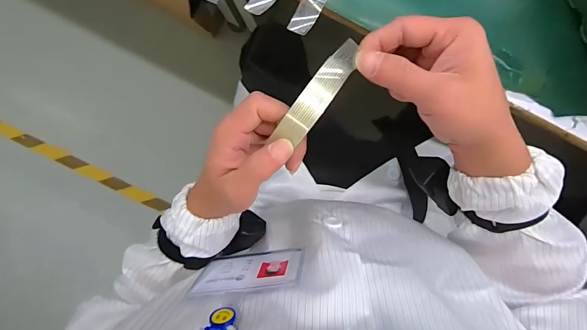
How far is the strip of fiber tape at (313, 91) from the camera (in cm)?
25.1
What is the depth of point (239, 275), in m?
0.299
